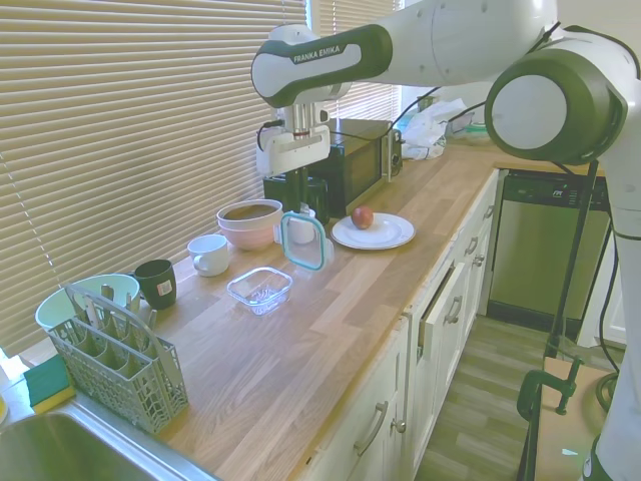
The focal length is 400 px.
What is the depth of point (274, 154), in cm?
73.5
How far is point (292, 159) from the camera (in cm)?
77.9
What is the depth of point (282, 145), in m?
0.751
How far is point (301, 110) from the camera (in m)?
0.739
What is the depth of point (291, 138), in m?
0.765
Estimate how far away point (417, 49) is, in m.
0.483
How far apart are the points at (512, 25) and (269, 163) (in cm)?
44.1
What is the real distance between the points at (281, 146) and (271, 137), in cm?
3.4
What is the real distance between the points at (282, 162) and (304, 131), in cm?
7.8
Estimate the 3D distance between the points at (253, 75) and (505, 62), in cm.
36.6
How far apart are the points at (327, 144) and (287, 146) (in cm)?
12.7
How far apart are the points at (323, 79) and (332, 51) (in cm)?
3.9
